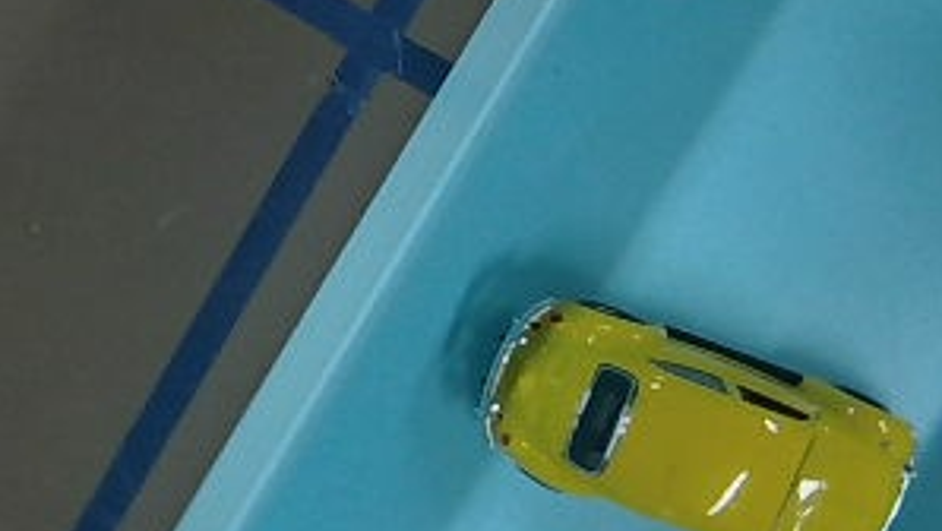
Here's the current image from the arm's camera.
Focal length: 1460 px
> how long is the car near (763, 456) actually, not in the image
4.2 in.
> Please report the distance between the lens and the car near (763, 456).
13.5 in.
